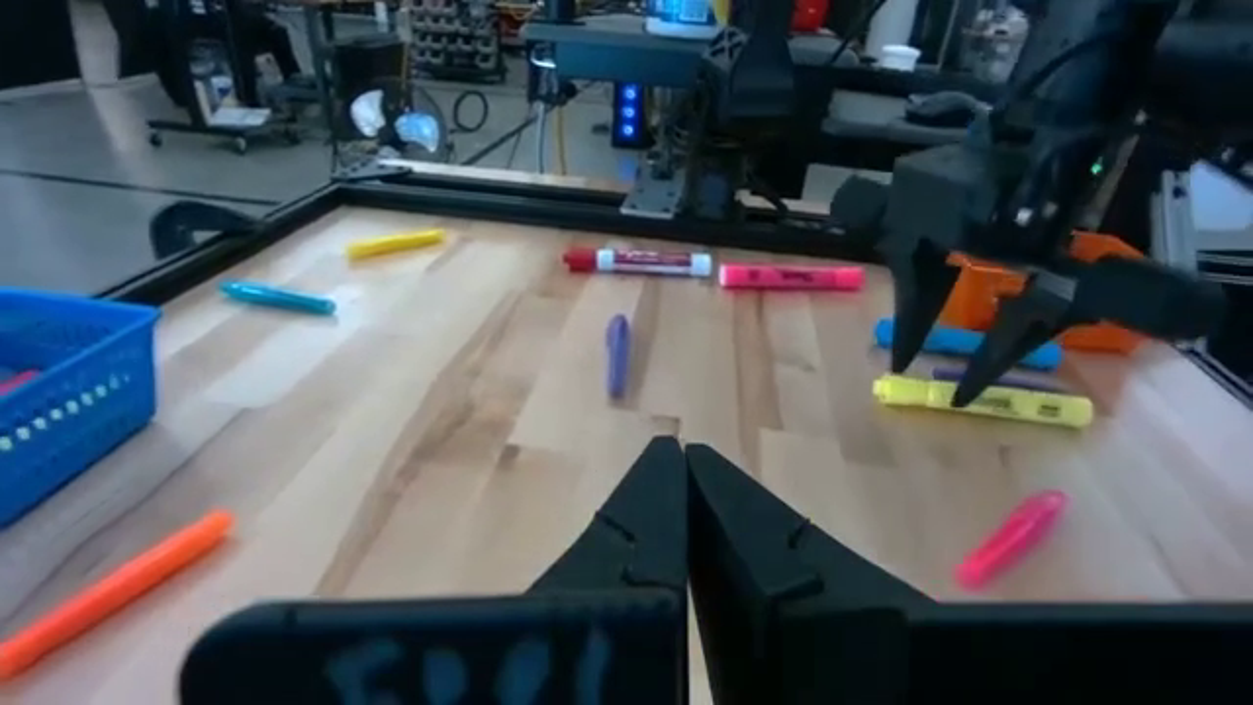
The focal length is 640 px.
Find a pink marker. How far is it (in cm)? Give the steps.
Location: (737, 275)
Opposite edges: (719, 277), (862, 277)
Size in pixels = 862 - 719 = 143 px
True size ~ 11.5 cm
Distance = focal length * true size / size in pixels = 640 * 11.5 / 143 = 51.5 cm
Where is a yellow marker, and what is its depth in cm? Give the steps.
Location: (1060, 410)
Opposite edges: (873, 386), (1093, 413)
Size in pixels = sqrt((1093 - 873)**2 + (413 - 386)**2) = 222 px
True size ~ 12.1 cm
Distance = focal length * true size / size in pixels = 640 * 12.1 / 222 = 34.9 cm
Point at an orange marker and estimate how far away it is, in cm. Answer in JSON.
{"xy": [92, 606], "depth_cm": 21.9}
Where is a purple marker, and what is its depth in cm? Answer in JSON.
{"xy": [619, 329], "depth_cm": 41.3}
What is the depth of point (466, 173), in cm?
71.2
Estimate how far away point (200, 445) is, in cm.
30.3
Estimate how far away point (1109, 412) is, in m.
0.381
